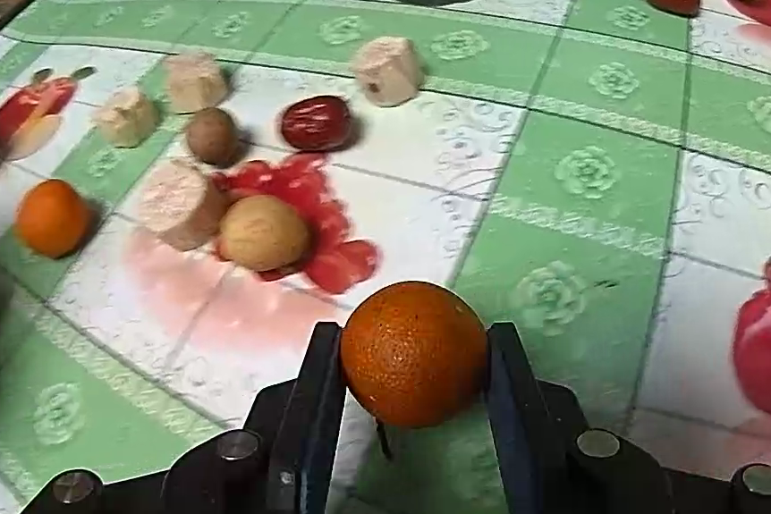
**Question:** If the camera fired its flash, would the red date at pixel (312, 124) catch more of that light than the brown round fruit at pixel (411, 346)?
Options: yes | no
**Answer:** no

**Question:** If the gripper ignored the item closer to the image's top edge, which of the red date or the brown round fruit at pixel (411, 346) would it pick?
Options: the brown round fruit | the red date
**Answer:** the brown round fruit

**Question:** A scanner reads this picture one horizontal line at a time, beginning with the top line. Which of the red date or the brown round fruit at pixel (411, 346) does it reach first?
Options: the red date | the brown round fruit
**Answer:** the red date

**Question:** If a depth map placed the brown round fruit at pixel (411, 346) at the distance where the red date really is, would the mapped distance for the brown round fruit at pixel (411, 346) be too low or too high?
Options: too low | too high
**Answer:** too high

